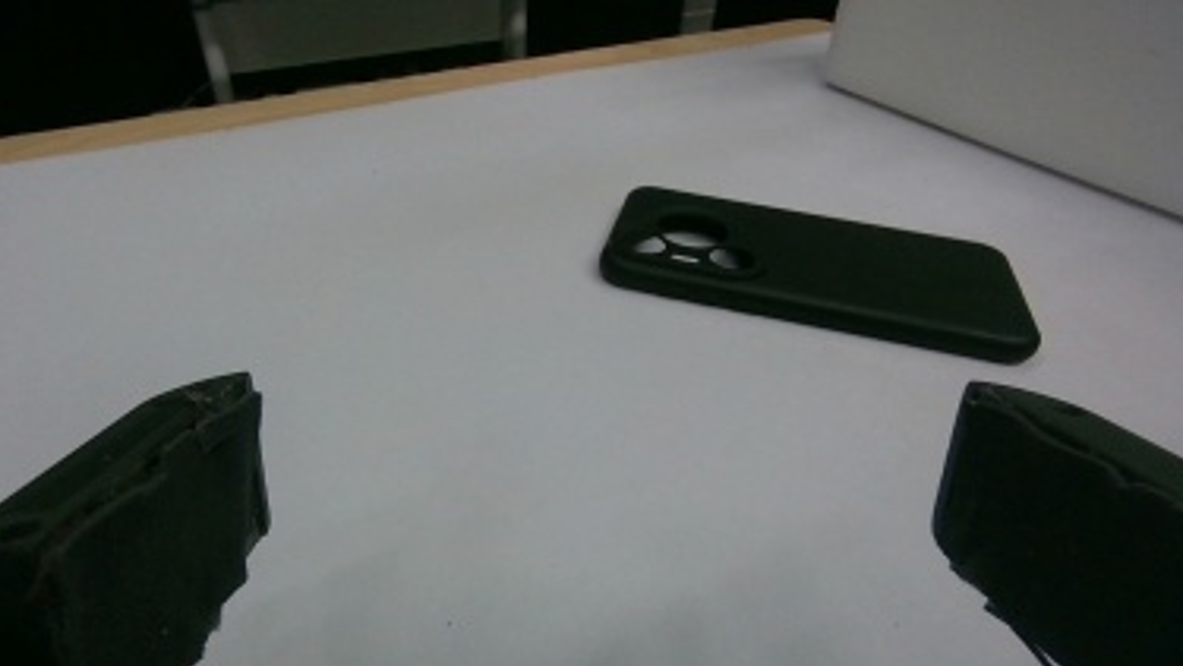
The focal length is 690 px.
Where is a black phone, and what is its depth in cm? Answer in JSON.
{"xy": [821, 273], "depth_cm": 27.1}
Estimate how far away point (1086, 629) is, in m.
0.071
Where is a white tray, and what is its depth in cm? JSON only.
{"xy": [1033, 80], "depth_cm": 36.6}
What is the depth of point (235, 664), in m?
0.154
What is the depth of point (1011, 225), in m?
0.329
